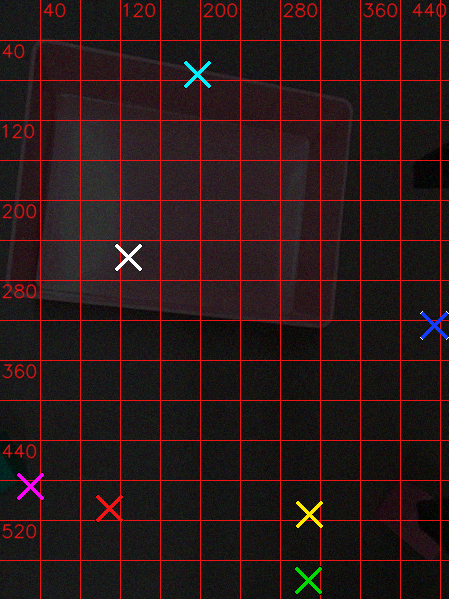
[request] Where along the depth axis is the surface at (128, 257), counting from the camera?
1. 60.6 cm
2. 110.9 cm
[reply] 1
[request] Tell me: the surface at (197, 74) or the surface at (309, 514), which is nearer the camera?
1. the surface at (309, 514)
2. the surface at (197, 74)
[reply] 2
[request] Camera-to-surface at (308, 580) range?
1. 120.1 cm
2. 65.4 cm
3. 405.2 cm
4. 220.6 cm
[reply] 2
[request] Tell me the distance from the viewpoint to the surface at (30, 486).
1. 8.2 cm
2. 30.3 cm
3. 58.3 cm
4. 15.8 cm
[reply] 3
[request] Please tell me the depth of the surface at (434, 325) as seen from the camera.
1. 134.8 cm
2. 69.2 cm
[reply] 2
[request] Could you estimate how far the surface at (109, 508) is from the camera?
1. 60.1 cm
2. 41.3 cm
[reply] 1
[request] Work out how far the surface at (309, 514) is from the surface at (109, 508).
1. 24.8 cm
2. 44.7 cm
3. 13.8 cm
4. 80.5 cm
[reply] 1
